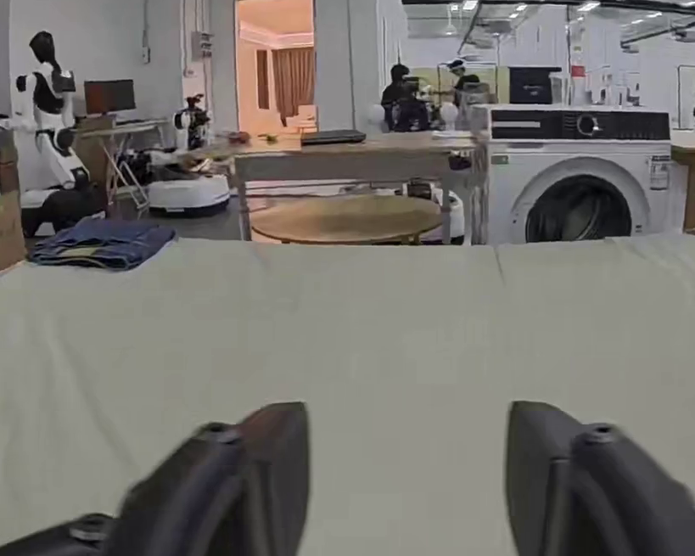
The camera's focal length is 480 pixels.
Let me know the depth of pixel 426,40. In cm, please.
Approximately 731.6cm.

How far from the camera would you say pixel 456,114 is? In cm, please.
Depth: 261.3cm.

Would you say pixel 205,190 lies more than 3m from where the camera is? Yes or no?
Yes.

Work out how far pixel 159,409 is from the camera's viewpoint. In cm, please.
About 47.0cm from the camera.

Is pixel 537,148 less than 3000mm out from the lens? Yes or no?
Yes.

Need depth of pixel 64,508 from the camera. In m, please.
0.329m.

